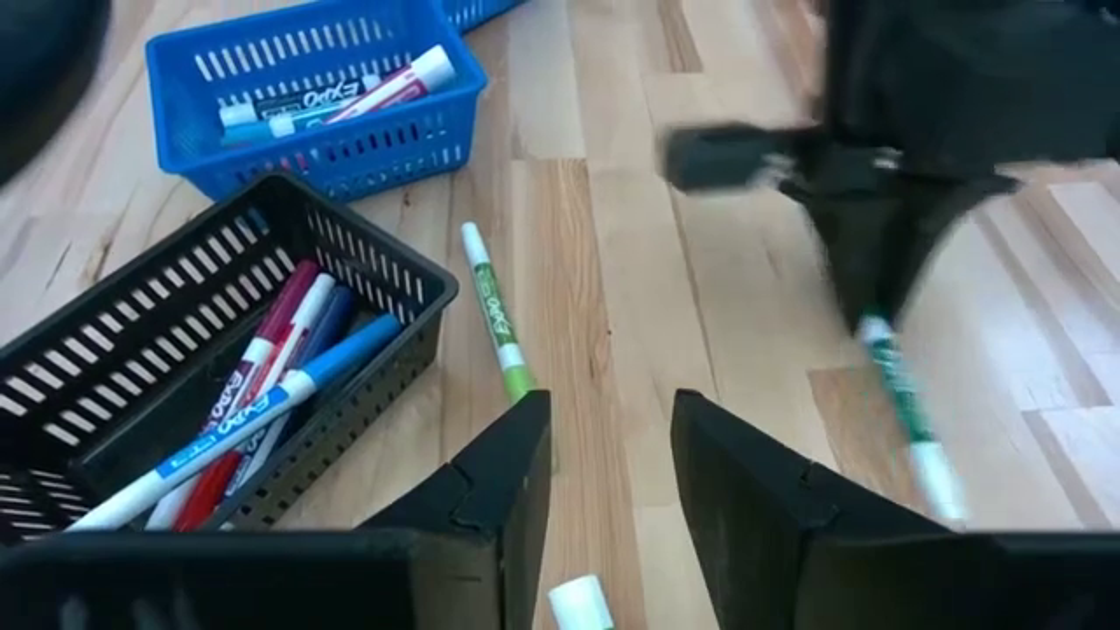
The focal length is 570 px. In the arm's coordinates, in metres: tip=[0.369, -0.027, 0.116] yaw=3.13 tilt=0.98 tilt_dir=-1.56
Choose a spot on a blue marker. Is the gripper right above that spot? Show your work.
Blue marker: at (308, 378)
Where the gripper would land: (606, 570)
Error right in the image ≈ -0.116 m
Error up in the image ≈ 0.067 m
Image right, in the arm's axes = (cos(yaw), sin(yaw)) = (cos(3.13), sin(3.13)) = (-1.000, 0.012)
Image up, in the arm's axes = (-sin(yaw), cos(yaw)) = (-0.012, -1.000)
Move = error right * image right + error up * image up = -0.116 * (-1.000, 0.012) + 0.067 * (-0.012, -1.000) = (0.115, -0.068) m
New position = tip + move = (0.369, -0.027) + (0.115, -0.068) = (0.484, -0.095) m
Distance to move = sqrt(0.115^2 + (-0.068)^2) = 0.134 m
Lined up (within 0.02 m)? 0.134 >= 0.02, so no
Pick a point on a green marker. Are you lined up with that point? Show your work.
Green marker: at (515, 370)
Where the gripper would land: (606, 570)
Error right in the image ≈ -0.035 m
Error up in the image ≈ 0.079 m
Image right, in the arm's axes = (cos(yaw), sin(yaw)) = (cos(3.13), sin(3.13)) = (-1.000, 0.012)
Image up, in the arm's axes = (-sin(yaw), cos(yaw)) = (-0.012, -1.000)
Move = error right * image right + error up * image up = -0.035 * (-1.000, 0.012) + 0.079 * (-0.012, -1.000) = (0.034, -0.079) m
New position = tip + move = (0.369, -0.027) + (0.034, -0.079) = (0.403, -0.106) m
Distance to move = sqrt(0.034^2 + (-0.079)^2) = 0.086 m
Lined up (within 0.02 m)? 0.086 >= 0.02, so no
